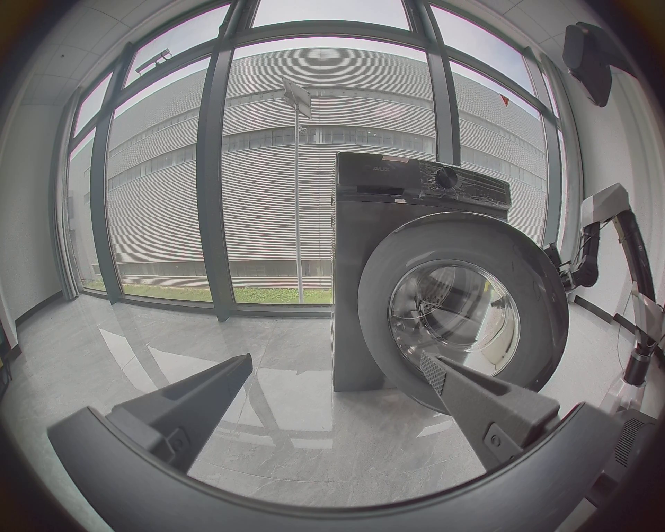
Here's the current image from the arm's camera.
the depth at the lamp post at [297, 209]? Report lengths in cm.

Close to 105.8cm.

the depth at the point at [461, 197]? Report lengths in cm.

Close to 41.3cm.

the depth at the point at [259, 236]? Report lengths in cm.

Close to 110.4cm.

the depth at the point at [315, 354]? Report lengths in cm.

Close to 86.3cm.

the depth at the point at [248, 144]? Report lengths in cm.

Close to 92.8cm.

the depth at the point at [403, 121]? Report lengths in cm.

Close to 90.5cm.

How much distance lies between the point at [403, 121] and the lamp post at [297, 209], point to point? Report lengths in cm.

I'd say 88.7cm.

Tell me how far into the scene the point at [304, 354] sits, measured from the camera. Report lengths in cm.

The point at [304, 354] sits about 86.3cm away.

